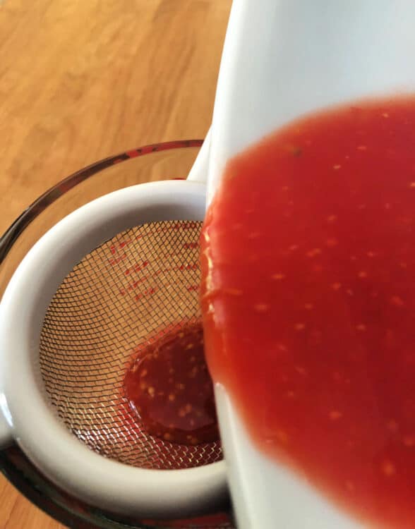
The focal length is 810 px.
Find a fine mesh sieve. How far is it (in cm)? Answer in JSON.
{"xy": [116, 335], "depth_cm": 23.6}
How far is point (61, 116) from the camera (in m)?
0.29
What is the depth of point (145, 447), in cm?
21.2
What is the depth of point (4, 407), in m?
0.18
